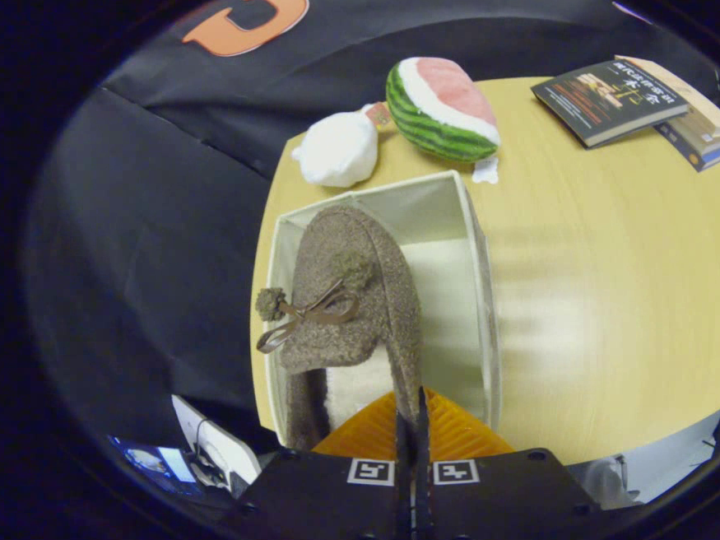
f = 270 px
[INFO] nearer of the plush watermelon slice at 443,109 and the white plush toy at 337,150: the plush watermelon slice
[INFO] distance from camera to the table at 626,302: 19.4 cm
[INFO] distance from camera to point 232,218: 85.2 cm
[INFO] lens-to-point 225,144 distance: 72.7 cm
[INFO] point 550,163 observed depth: 29.2 cm
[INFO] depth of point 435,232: 30.6 cm
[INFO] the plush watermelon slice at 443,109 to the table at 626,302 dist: 37.3 cm
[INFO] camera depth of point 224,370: 82.8 cm
